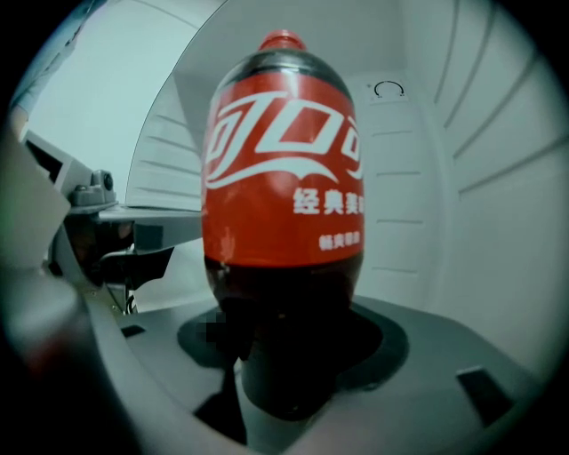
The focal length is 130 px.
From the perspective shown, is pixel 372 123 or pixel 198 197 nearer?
pixel 372 123

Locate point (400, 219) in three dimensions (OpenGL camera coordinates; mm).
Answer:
(134, 9, -131)

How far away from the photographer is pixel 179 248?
0.600 ft

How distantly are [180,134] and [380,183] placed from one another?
12.18 inches

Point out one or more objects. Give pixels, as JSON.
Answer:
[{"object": "cola bottle", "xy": [283, 177]}]

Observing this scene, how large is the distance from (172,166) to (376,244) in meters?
0.31

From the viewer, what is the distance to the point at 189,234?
0.10m

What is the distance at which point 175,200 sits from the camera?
0.18 metres

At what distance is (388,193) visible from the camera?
13.8 centimetres

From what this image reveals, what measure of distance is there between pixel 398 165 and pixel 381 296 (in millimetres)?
166

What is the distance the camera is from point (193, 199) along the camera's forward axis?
0.20m

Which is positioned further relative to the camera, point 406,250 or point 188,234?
point 406,250

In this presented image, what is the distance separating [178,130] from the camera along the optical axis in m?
0.16

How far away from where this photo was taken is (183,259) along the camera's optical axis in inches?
7.43

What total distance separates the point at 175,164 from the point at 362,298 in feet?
1.11

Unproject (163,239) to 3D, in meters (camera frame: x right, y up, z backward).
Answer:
(-0.095, -0.010, -0.081)

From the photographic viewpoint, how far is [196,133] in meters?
0.18
